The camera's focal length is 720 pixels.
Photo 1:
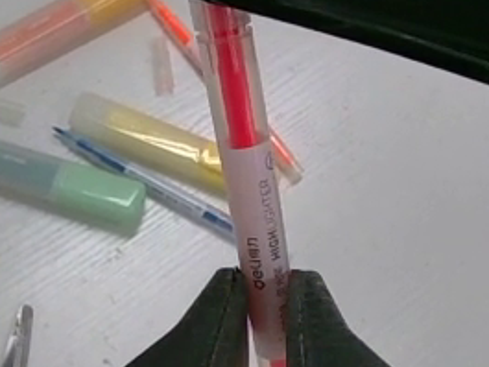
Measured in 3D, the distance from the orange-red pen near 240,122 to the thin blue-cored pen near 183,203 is 27 centimeters.
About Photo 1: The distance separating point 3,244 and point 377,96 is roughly 23 centimeters.
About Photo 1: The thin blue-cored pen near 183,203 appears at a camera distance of 39 centimeters.
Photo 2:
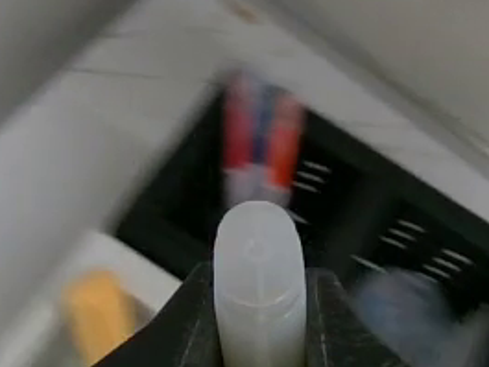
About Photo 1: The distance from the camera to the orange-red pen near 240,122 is 13 centimeters.
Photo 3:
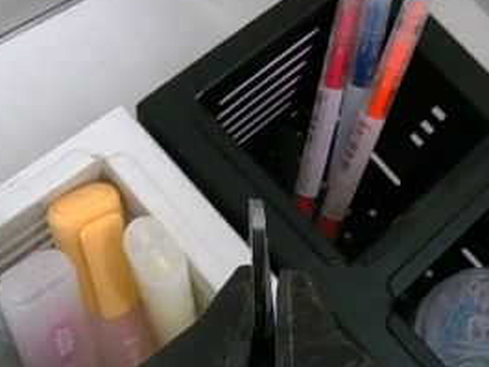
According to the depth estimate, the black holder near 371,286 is 22 centimeters from the camera.
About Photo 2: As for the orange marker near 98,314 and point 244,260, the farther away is the orange marker near 98,314.
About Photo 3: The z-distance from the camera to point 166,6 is 40 centimeters.
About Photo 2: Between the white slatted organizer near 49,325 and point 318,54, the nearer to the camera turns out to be the white slatted organizer near 49,325.
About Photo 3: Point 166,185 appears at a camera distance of 23 centimeters.
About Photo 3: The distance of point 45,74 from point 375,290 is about 23 centimeters.
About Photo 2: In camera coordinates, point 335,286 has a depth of 13 centimeters.
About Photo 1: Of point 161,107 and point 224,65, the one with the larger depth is point 161,107.
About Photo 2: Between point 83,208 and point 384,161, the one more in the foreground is point 384,161.
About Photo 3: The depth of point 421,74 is 26 centimeters.
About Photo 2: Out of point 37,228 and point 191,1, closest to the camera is point 37,228.
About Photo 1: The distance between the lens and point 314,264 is 39 centimeters.
